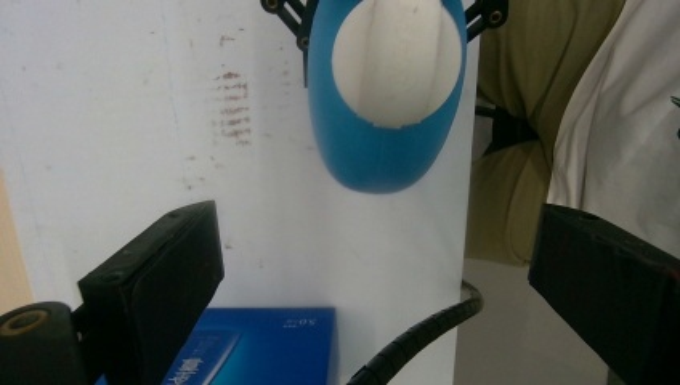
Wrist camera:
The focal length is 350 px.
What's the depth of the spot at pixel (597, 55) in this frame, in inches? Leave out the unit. 15.7
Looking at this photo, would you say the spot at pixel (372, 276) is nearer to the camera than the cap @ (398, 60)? No.
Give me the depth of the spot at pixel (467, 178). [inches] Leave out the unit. 14.1
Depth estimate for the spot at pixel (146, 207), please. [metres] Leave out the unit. 0.380
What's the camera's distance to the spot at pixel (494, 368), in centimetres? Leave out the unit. 112.8
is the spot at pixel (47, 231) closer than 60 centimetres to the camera Yes.
